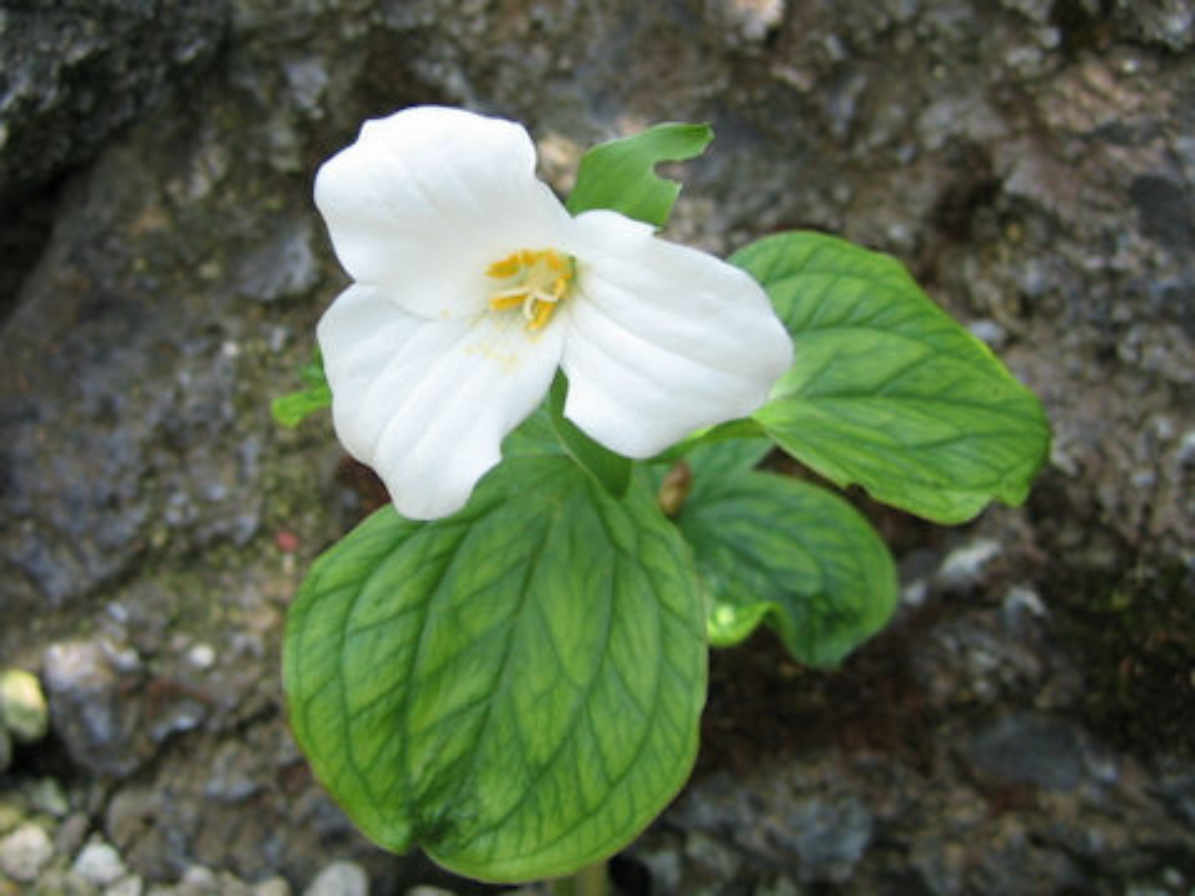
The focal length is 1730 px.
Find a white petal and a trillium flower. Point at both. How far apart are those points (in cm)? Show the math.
White petal: pixel (436, 205), depth: about 29.7 cm
Trillium flower: pixel (516, 312), depth: about 32.1 cm
Difference in the image plane: about 2.1 cm
Depth difference = 32.1 - 29.7 = 2.4 cm
Total distance = sqrt(difference in the image plane^2 + depth difference^2) = sqrt(2.1^2 + 2.4^2) = 3.2 cm
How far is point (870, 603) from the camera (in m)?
0.392
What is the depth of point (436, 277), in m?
0.310
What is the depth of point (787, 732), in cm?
41.3
